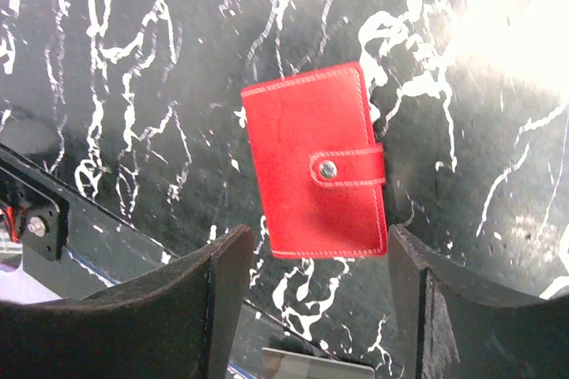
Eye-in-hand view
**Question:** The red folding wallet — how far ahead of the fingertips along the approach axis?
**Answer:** 5.9 cm

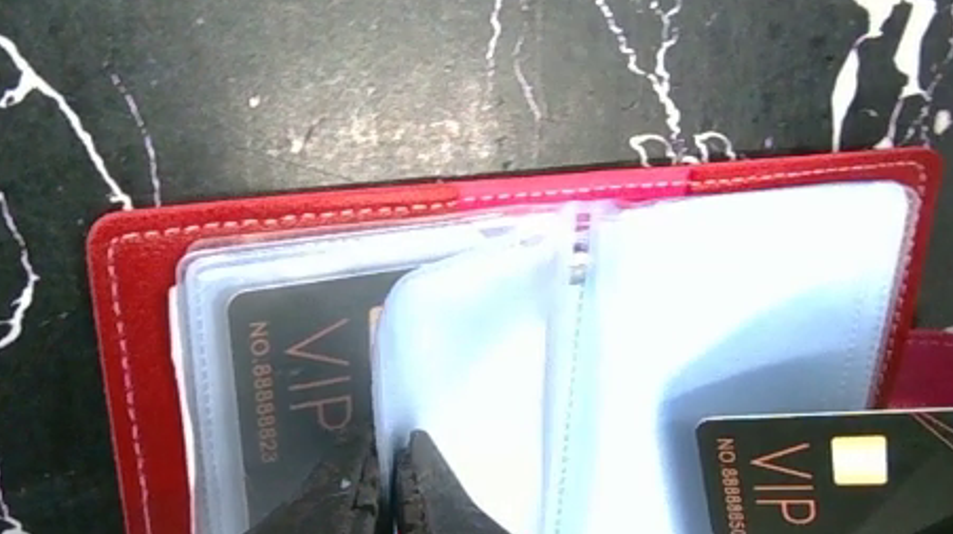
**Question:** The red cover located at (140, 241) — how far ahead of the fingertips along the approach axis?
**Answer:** 1.7 cm

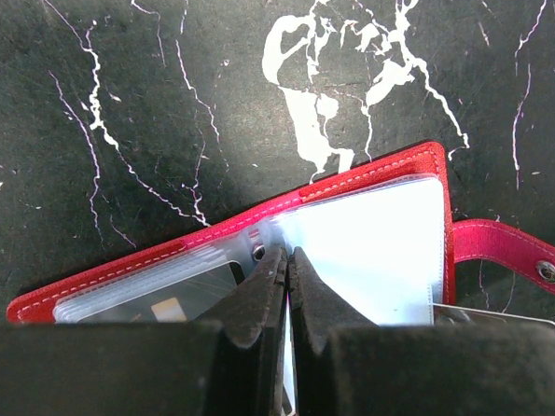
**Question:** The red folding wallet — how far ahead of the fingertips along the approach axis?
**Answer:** 1.7 cm

